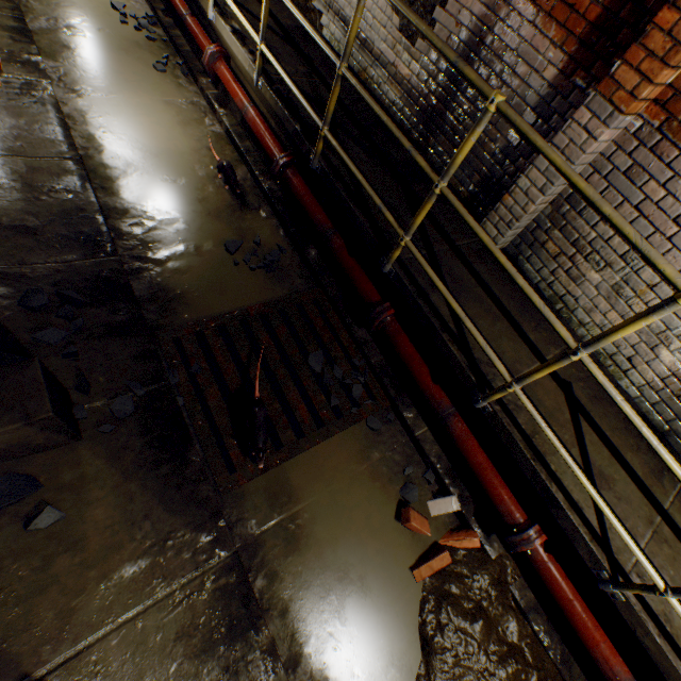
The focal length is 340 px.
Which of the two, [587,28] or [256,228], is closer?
[587,28]

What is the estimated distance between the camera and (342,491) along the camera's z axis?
2705mm

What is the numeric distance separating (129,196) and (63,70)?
2.12m

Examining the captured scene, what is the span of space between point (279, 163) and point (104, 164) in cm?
179

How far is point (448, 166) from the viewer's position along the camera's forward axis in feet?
6.62

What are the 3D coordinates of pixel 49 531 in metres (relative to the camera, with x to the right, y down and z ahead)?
(-1.59, 1.04, 1.86)

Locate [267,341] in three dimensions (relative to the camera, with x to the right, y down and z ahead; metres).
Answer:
(-0.66, 0.00, 3.10)

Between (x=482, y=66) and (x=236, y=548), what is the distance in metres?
4.31

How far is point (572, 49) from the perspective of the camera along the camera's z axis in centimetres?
247

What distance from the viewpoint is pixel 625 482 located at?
7.86 feet

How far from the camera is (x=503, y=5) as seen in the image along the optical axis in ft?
8.98

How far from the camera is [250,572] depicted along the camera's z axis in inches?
89.0

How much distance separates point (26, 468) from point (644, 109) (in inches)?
176

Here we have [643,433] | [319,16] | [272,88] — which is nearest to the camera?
[643,433]

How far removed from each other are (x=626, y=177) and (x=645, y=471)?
84.9 inches

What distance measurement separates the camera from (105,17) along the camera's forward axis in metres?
4.77

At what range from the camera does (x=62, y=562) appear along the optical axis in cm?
182

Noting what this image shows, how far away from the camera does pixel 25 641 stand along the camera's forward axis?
1601 millimetres

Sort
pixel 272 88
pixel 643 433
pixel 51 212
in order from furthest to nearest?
pixel 272 88
pixel 51 212
pixel 643 433

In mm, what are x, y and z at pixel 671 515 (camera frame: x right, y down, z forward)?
(2327, 1229, 2391)

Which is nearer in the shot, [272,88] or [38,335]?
[38,335]

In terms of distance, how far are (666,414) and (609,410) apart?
45cm

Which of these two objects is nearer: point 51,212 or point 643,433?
point 643,433
